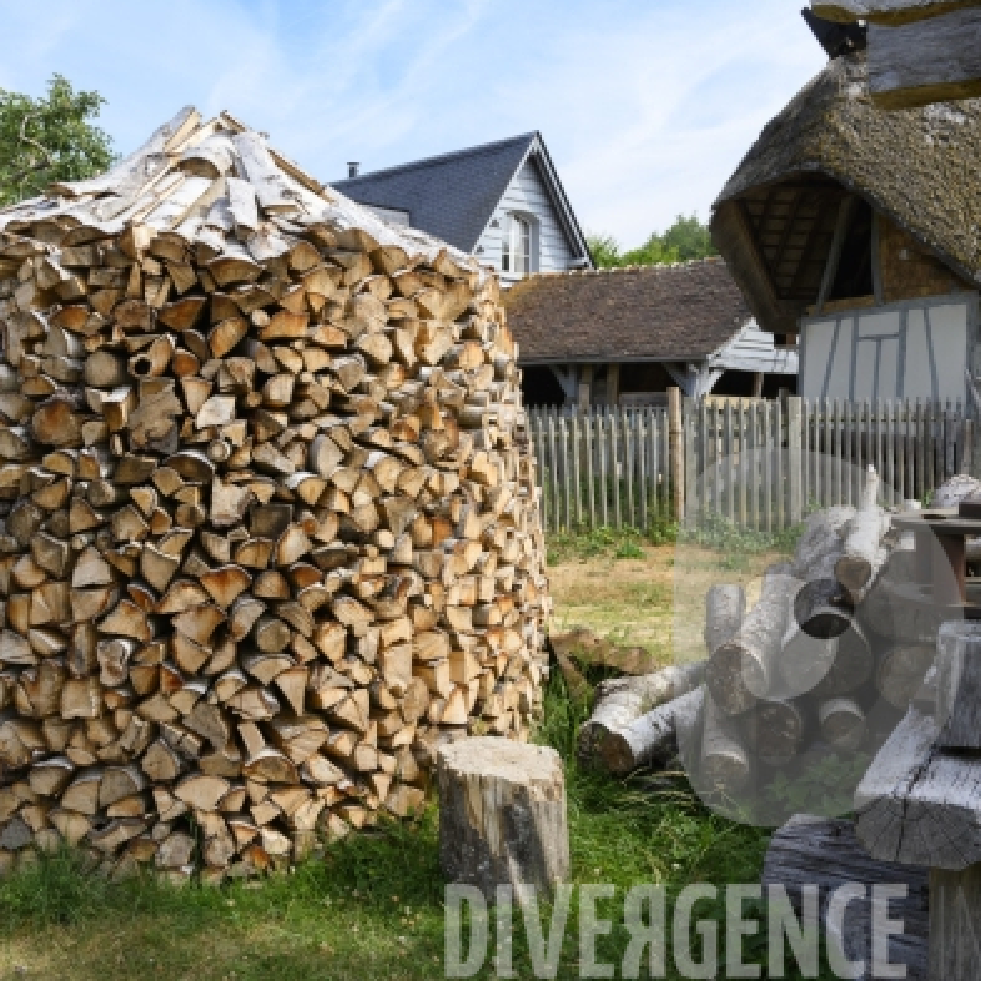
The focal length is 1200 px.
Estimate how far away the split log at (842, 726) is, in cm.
440.2
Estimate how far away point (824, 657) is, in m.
4.465
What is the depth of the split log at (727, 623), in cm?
534.8
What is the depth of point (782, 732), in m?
4.453
